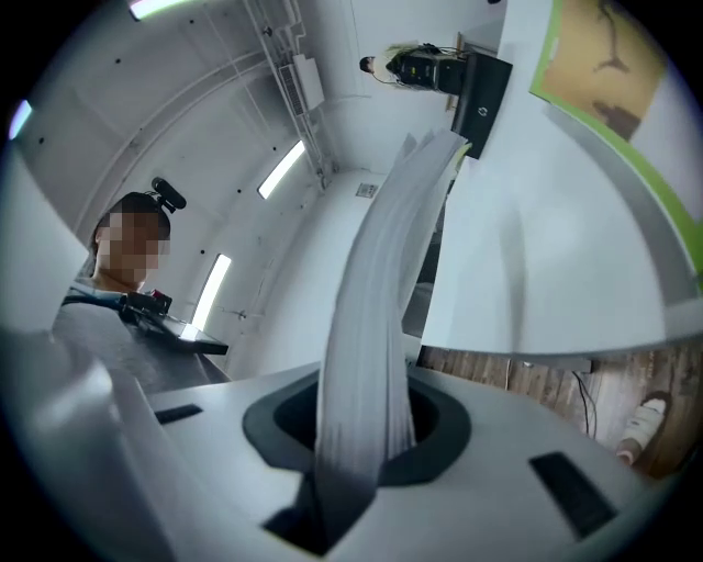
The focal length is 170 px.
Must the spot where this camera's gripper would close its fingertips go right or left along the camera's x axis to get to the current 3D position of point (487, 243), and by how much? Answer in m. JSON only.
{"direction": "right", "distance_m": 0.227}

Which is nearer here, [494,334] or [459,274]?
[494,334]

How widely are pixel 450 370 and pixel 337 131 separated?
4.613 meters

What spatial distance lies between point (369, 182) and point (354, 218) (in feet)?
3.708

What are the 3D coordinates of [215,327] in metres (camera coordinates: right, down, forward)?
(-2.343, 0.765, 2.139)

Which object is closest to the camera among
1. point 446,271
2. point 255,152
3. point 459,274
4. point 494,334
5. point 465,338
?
point 494,334

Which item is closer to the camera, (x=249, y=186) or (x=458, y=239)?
(x=458, y=239)

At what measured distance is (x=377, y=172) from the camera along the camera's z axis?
363.8cm

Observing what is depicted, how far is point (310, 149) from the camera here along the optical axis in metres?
2.778

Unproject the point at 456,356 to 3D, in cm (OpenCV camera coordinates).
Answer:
(102.6, 80.0, 151.6)

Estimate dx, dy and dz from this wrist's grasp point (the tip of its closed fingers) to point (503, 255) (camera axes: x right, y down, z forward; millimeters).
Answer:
(203, -88, 75)

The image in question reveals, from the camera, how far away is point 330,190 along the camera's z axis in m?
3.647

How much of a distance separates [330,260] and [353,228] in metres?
0.818

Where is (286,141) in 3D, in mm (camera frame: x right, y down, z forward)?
(-1378, -2633, 2399)

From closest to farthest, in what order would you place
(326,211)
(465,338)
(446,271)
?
(465,338), (446,271), (326,211)

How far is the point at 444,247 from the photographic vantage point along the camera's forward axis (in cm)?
53.9

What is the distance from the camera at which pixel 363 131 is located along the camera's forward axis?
8.858 ft

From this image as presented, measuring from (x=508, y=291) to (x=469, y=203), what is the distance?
31.4 centimetres

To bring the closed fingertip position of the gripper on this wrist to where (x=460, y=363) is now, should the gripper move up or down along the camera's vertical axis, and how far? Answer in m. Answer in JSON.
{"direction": "down", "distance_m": 0.764}

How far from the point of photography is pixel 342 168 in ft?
12.426

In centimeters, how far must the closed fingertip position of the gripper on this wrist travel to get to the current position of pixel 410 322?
281.3

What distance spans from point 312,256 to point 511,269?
324.2cm

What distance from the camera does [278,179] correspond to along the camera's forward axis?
6.633ft

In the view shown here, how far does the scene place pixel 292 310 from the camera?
2.879 metres

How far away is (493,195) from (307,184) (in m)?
3.843

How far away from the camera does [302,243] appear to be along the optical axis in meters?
3.277

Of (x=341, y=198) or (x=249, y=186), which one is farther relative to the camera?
(x=341, y=198)
